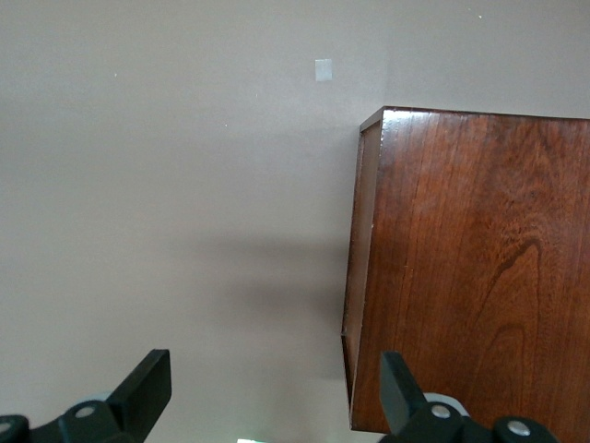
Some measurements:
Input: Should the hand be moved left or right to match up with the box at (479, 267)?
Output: Pretty sure it's right.
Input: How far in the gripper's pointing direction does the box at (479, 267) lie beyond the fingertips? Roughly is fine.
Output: 19cm more.
